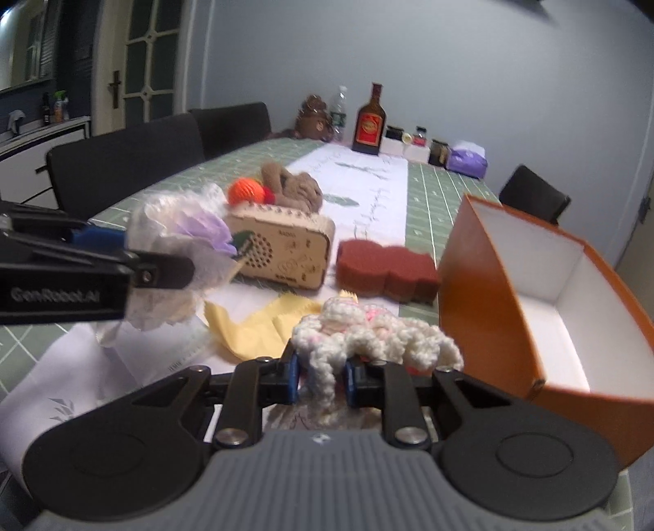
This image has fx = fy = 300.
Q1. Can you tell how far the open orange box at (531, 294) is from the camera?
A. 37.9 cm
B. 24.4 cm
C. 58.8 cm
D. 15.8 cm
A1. A

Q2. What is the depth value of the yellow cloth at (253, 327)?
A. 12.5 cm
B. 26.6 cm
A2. B

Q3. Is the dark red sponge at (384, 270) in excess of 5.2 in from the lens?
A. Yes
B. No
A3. A

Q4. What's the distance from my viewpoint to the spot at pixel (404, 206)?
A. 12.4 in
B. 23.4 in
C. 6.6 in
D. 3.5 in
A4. B

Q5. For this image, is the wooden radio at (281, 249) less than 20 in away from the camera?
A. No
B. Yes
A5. B

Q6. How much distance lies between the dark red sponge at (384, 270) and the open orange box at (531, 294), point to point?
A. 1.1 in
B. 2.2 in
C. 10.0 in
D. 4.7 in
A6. C

